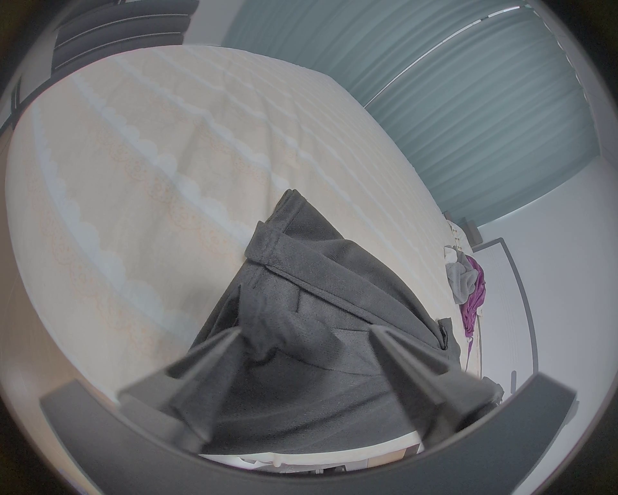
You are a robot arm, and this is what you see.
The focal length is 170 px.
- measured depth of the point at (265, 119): 19.6 centimetres
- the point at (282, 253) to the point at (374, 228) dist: 18.5 centimetres
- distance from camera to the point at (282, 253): 13.1 centimetres
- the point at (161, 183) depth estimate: 9.3 centimetres
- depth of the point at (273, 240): 13.0 centimetres
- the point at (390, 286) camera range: 21.6 centimetres
